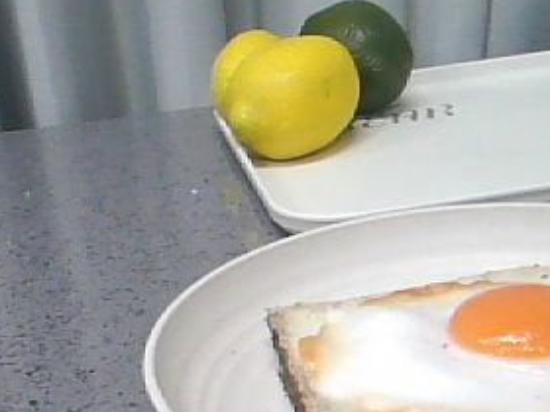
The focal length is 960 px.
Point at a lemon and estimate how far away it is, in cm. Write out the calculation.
Location: (291, 99)
Endpoints: (229, 128), (354, 66)
Size in pixels = sqrt((354 - 229)^2 + (128 - 66)^2) = 140 px
Real size ≈ 7.7 cm
Depth = focal length * real size / size in pixels = 960 * 7.7 / 140 = 52.8 cm
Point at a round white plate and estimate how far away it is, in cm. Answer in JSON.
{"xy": [213, 383], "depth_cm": 29.4}
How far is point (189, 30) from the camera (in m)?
0.677
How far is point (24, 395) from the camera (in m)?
0.322
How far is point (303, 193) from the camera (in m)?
0.478
